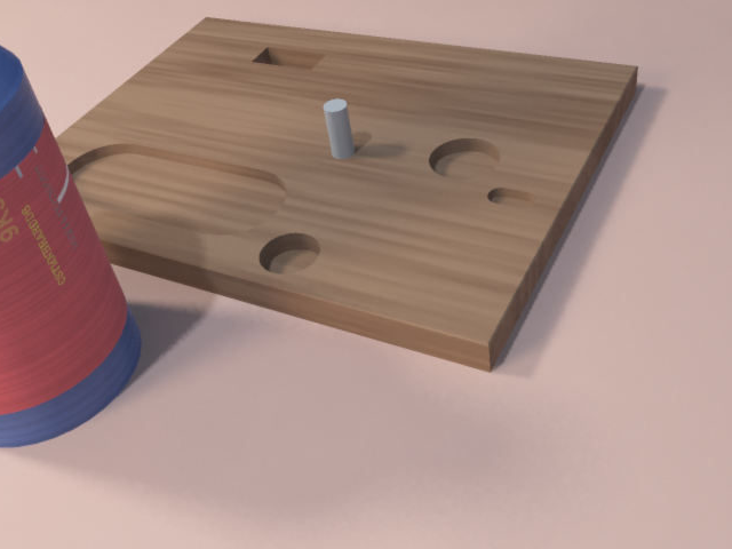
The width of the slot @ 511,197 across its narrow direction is 9 mm.
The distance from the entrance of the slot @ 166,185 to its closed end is 5 mm.
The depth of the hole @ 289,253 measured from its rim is 7 mm.
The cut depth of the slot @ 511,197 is 4 mm.
